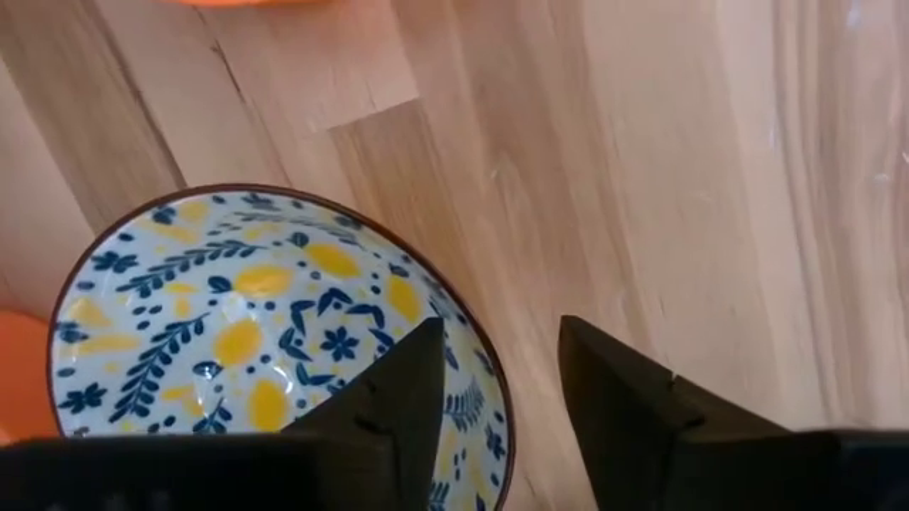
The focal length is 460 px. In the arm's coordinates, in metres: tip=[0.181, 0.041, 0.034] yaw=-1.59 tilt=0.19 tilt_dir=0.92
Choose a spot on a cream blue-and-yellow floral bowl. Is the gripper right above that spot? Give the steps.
Cream blue-and-yellow floral bowl: at (245, 291)
Where the gripper would land: (518, 277)
Error right in the image ≈ -0.086 m
Error up in the image ≈ -0.002 m
Image right, in the arm's axes = (cos(yaw), sin(yaw)) = (cos(-1.59), sin(-1.59)) = (-0.019, -1.000)
Image up, in the arm's axes = (-sin(yaw), cos(yaw)) = (1.000, -0.019)
Move = error right × image right + error up × image up = -0.086 × (-0.019, -1.000) + (-0.002) × (1.000, -0.019) = (0.000, 0.086) m
Goal = tip + move = (0.181, 0.041) + (0.000, 0.086) = (0.181, 0.127) m
Length of the move = √(0.000² + 0.086²) = 0.086 m
Lined up (within 0.02 m)? 0.086 ≥ 0.02, so no
